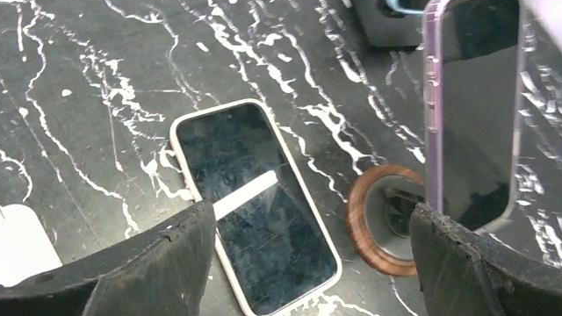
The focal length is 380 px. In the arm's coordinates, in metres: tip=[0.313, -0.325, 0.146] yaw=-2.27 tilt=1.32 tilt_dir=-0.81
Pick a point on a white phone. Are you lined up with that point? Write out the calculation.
White phone: pixel (255, 207)
Spot straight below the gripper: (238, 259)
Error right in the image ~ 0.009 m
Error up in the image ~ 0.036 m
Image right, in the arm's axes = (cos(yaw), sin(yaw)) = (cos(-2.27), sin(-2.27)) = (-0.644, -0.765)
Image up, in the arm's axes = (-sin(yaw), cos(yaw)) = (0.765, -0.644)
Move = error right * image right + error up * image up = 0.009 * (-0.644, -0.765) + 0.036 * (0.765, -0.644) = (0.022, -0.030) m
New position = tip + move = (0.313, -0.325) + (0.022, -0.030) = (0.335, -0.355) m
Distance to move = sqrt(0.022**2 + (-0.030)**2) = 0.037 m
Lined up (within 0.02 m)? 0.037 >= 0.02, so no
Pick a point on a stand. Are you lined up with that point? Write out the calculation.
Stand: pixel (374, 241)
Spot straight below the gripper: (238, 259)
Error right in the image ~ 0.103 m
Error up in the image ~ 0.022 m
Image right, in the arm's axes = (cos(yaw), sin(yaw)) = (cos(-2.27), sin(-2.27)) = (-0.644, -0.765)
Image up, in the arm's axes = (-sin(yaw), cos(yaw)) = (0.765, -0.644)
Move = error right * image right + error up * image up = 0.103 * (-0.644, -0.765) + 0.022 * (0.765, -0.644) = (-0.050, -0.093) m
New position = tip + move = (0.313, -0.325) + (-0.050, -0.093) = (0.263, -0.418) m
Distance to move = sqrt((-0.050)**2 + (-0.093)**2) = 0.106 m
Lined up (within 0.02 m)? 0.106 >= 0.02, so no
